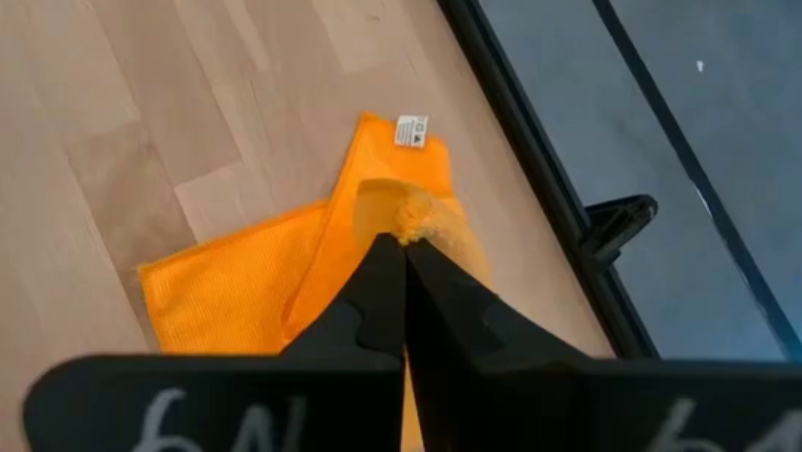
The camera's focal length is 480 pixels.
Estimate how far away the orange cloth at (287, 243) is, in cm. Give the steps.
Actual size: about 20.5 cm
Endpoints: (144, 292), (452, 189)
Size in the image = sqrt((452 - 144)^2 + (292 - 189)^2) = 325 px
Depth = focal length * actual size / size in the image = 480 * 20.5 / 325 = 30.3 cm
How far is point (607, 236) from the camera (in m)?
0.34
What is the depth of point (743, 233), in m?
1.56
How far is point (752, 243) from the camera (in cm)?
156.4
